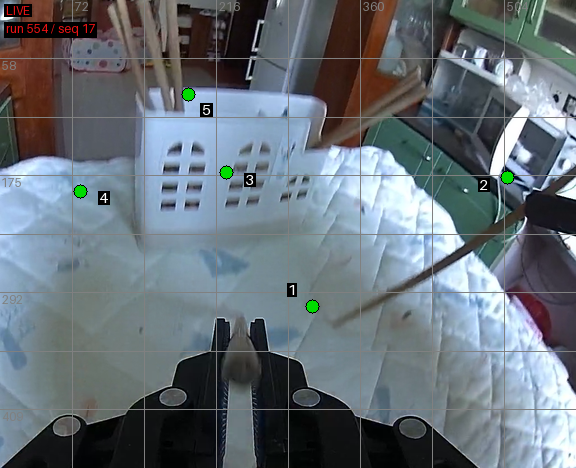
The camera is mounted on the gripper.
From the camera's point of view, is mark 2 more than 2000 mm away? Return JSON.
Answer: {"estimate": false}
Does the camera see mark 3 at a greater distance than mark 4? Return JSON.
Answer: {"estimate": false}
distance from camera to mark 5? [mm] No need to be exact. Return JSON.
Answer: {"estimate_mm": 295}
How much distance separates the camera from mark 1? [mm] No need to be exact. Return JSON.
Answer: {"estimate_mm": 325}
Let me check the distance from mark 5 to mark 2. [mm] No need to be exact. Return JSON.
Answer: {"estimate_mm": 1114}
